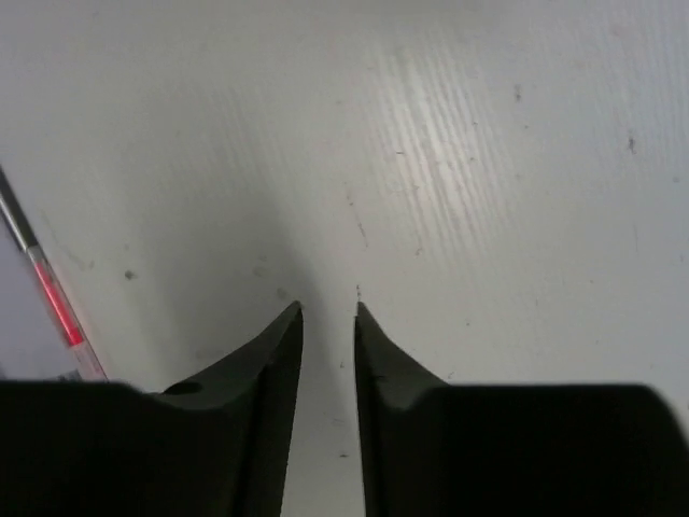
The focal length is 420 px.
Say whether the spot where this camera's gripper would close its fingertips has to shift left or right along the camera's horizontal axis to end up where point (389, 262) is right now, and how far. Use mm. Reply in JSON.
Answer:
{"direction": "right", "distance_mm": 29}

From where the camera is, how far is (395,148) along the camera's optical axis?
0.663 ft

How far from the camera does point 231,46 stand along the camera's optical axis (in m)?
0.192

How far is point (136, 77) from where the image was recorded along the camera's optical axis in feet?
0.637

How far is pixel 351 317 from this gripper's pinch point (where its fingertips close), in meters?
0.071

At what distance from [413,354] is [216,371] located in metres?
0.152

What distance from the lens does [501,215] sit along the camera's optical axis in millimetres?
209

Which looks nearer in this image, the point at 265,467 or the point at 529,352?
the point at 265,467

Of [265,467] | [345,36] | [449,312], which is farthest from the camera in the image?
[449,312]

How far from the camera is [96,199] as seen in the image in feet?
0.675

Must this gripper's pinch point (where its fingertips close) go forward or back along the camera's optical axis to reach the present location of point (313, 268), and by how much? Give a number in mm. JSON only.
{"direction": "forward", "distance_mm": 64}

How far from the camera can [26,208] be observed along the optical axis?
0.677 ft

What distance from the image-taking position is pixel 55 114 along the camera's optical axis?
0.647ft

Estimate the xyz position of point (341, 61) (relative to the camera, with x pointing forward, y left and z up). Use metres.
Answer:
(0.194, 0.001, 0.094)

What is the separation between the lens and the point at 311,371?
0.225 metres

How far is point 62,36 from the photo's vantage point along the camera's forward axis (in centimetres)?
19.0

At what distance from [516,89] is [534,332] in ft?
0.401

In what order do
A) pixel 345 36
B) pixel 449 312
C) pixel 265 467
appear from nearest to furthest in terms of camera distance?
pixel 265 467 < pixel 345 36 < pixel 449 312

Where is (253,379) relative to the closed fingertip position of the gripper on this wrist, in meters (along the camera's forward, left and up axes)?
(-0.068, 0.011, -0.006)

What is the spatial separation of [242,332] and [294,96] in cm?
12.0

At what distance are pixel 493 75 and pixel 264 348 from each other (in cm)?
16.8

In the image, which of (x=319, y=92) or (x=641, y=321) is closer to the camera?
(x=319, y=92)

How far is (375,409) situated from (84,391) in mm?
48

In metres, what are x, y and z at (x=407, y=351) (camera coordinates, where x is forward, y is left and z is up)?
(0.223, -0.033, -0.046)

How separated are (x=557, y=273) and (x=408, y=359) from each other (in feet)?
0.507

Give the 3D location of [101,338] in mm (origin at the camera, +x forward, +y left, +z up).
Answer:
(221, 128, -39)

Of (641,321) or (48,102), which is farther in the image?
(641,321)
